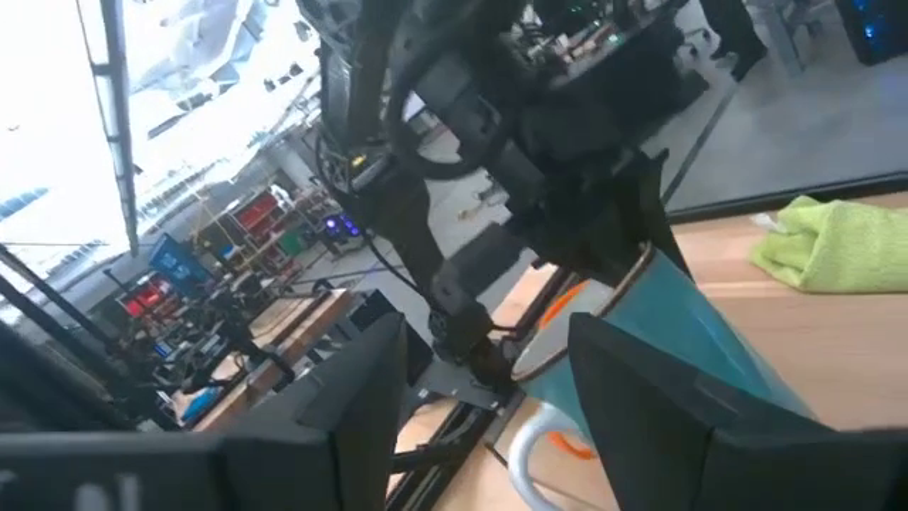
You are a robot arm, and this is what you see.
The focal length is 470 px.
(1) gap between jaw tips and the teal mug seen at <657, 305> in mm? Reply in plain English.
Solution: The distance from the fingertips to the teal mug seen at <657, 305> is 118 millimetres.
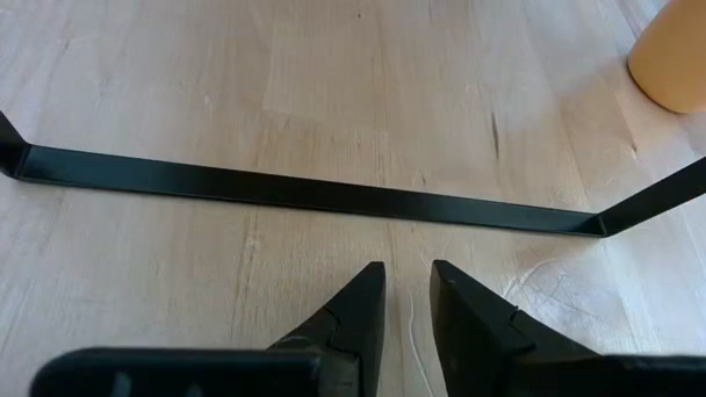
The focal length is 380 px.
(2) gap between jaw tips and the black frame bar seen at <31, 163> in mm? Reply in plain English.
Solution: The distance from the fingertips to the black frame bar seen at <31, 163> is 109 millimetres.
